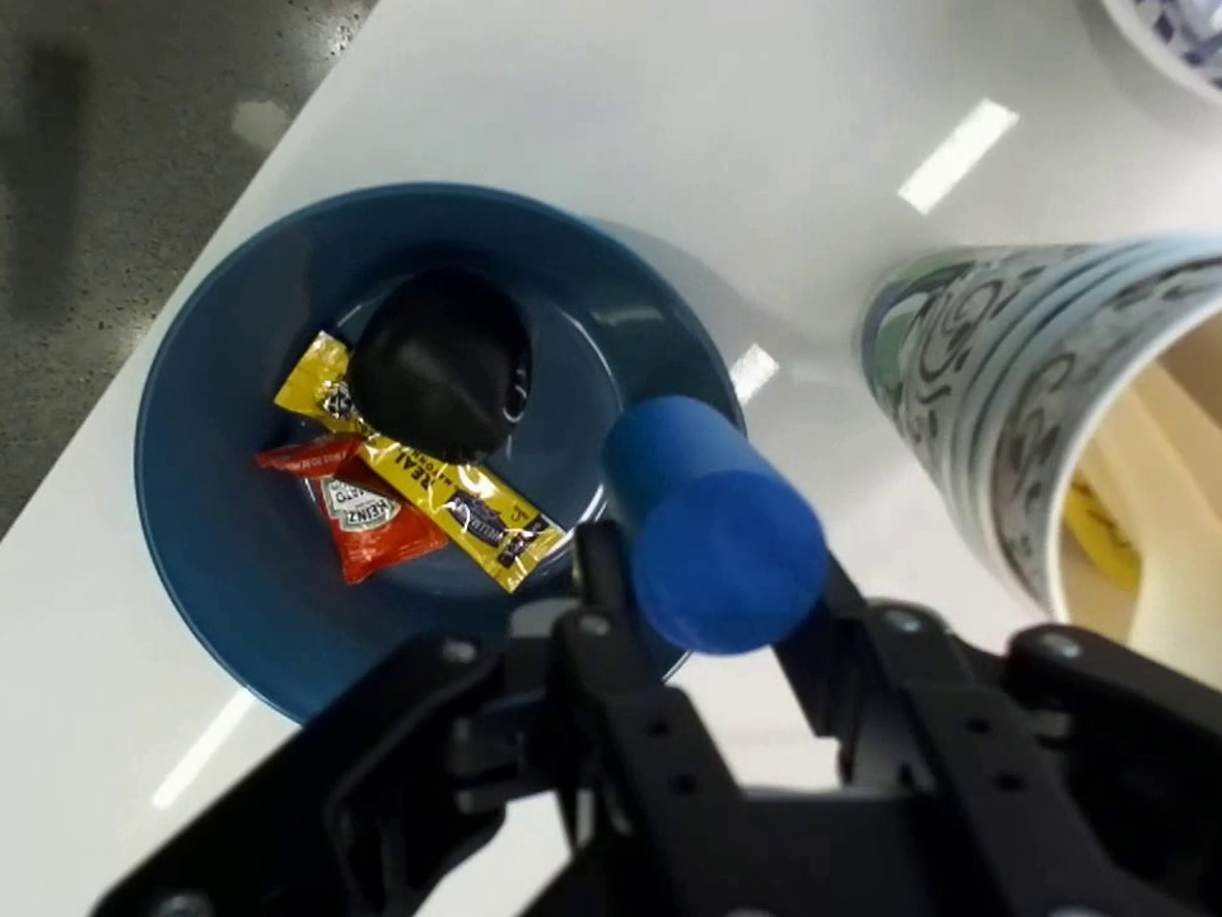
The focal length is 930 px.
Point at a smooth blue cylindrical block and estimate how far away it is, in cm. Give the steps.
Position in the image: (724, 536)
Opposite edges: (629, 545), (800, 497)
Size in pixels = √((800 - 629)² + (545 - 497)²) = 178 px
Actual size ≈ 2.8 cm
Distance = focal length · actual size / size in pixels = 930 · 2.8 / 178 = 14.6 cm
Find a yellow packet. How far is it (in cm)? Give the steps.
Position in the image: (458, 494)
Opposite edges: (297, 364), (540, 560)
Size in pixels = √((540 - 297)² + (560 - 364)²) = 312 px
Actual size ≈ 10.7 cm
Distance = focal length · actual size / size in pixels = 930 · 10.7 / 312 = 31.9 cm
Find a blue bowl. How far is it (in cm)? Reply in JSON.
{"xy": [295, 628], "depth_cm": 30.6}
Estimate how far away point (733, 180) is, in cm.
30.0
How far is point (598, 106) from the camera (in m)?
0.294
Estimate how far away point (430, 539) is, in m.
0.327
